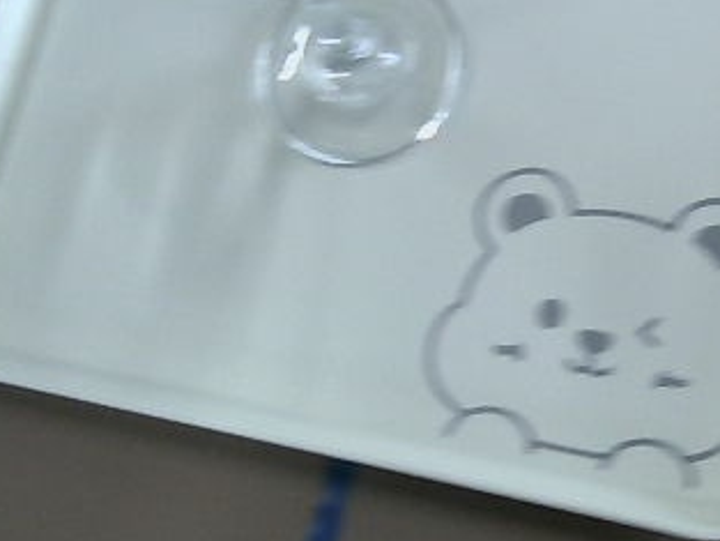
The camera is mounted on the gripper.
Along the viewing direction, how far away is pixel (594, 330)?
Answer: Around 13.9 inches
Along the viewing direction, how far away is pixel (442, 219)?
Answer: Around 14.7 inches
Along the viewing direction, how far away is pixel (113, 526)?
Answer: Around 14.8 inches
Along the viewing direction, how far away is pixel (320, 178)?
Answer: Around 15.2 inches
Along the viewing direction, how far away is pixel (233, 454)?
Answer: Around 14.6 inches
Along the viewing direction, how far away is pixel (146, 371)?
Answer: Around 15.1 inches
